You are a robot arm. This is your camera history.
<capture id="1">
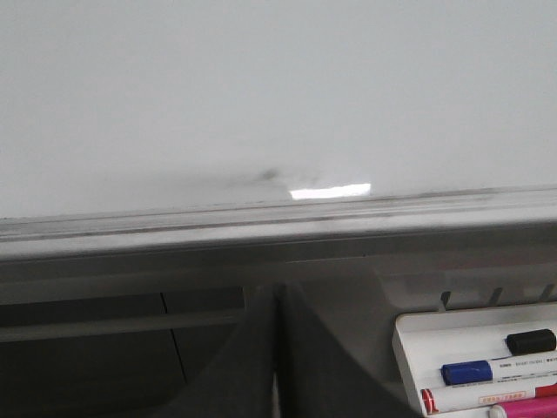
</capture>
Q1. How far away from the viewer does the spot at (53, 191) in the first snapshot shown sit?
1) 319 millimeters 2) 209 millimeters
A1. 2

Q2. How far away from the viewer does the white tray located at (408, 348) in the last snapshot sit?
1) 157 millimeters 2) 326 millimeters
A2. 2

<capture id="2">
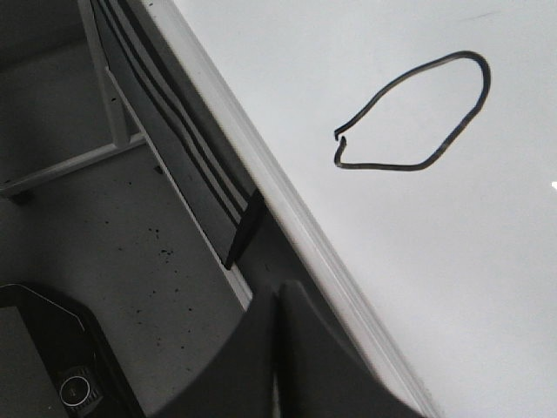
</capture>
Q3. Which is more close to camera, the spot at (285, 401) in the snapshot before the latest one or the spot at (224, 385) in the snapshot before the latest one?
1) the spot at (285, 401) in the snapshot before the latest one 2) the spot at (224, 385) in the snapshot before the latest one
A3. 2

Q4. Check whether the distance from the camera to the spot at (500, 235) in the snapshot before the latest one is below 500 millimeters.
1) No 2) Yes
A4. 2

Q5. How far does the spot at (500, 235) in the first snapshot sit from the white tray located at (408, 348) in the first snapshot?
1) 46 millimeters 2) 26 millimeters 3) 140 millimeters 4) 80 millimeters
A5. 3

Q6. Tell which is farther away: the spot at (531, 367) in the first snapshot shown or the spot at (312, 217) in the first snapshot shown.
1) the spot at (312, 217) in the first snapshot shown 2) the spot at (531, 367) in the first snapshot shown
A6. 2

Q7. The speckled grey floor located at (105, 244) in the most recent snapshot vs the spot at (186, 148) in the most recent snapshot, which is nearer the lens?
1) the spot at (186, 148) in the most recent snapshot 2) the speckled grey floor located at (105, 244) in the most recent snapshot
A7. 1

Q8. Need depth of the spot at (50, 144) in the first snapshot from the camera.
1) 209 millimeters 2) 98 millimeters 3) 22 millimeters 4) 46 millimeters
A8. 1

